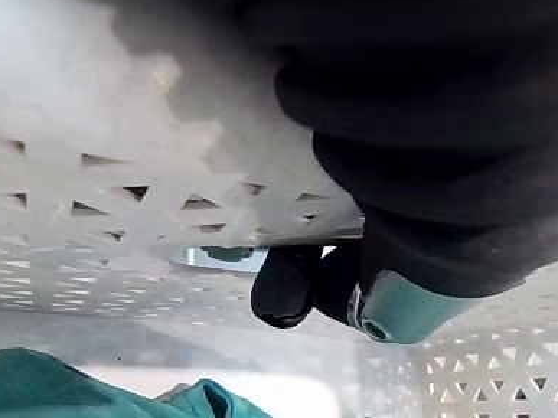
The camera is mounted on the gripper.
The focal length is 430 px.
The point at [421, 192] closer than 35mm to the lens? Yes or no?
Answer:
no
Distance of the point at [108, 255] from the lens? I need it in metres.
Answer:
I'd say 0.138m.
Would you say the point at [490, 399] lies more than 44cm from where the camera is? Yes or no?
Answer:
no
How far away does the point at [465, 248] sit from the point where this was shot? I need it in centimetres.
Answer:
7.1cm or so.
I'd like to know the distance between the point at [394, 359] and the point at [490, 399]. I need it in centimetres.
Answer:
Close to 6.8cm.
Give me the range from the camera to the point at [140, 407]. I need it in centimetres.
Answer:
The depth is 15.2cm.
